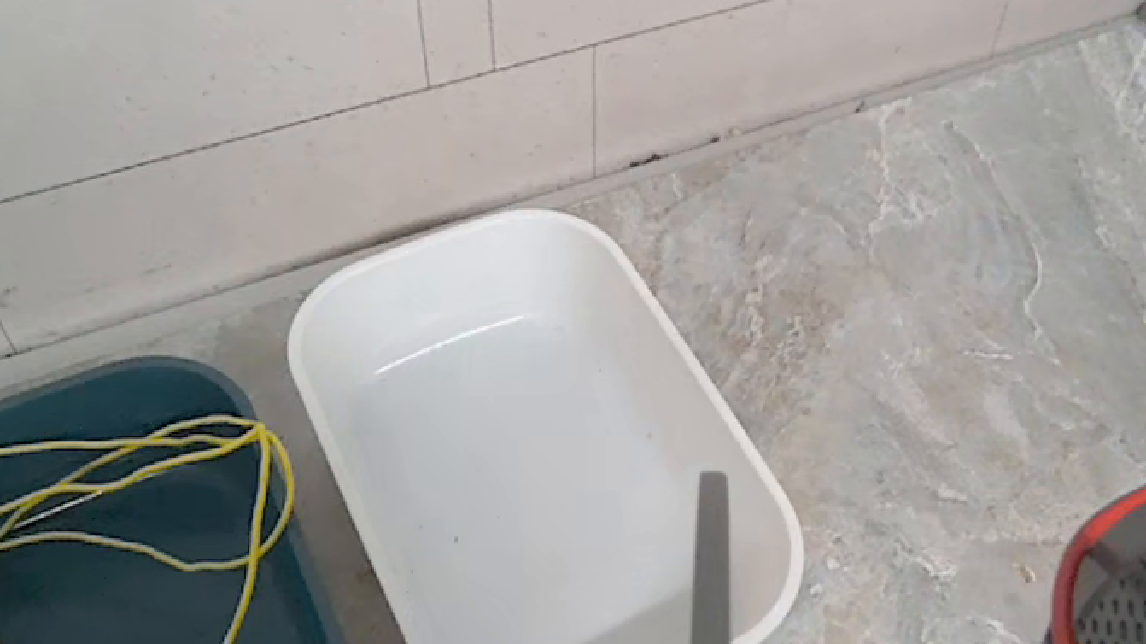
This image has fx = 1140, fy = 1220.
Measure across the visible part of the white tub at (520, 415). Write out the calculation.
Real span ≈ 17.2 cm
Opposite edges: (372, 561), (716, 389)
Span in the image = √((716 - 372)² + (561 - 389)²) = 385 px
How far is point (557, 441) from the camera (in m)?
0.564
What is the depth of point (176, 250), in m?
0.606
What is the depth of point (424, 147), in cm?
63.7
